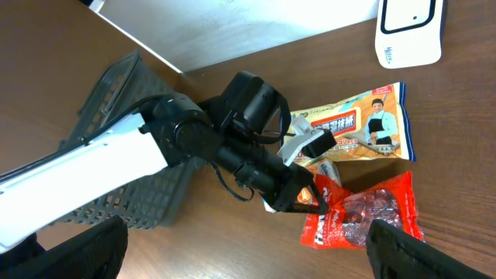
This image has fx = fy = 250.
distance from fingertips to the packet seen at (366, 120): 0.37 meters
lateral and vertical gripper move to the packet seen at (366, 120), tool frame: 0.19 meters right / 0.07 meters down
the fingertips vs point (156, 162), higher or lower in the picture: lower
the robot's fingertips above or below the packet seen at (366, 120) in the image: below
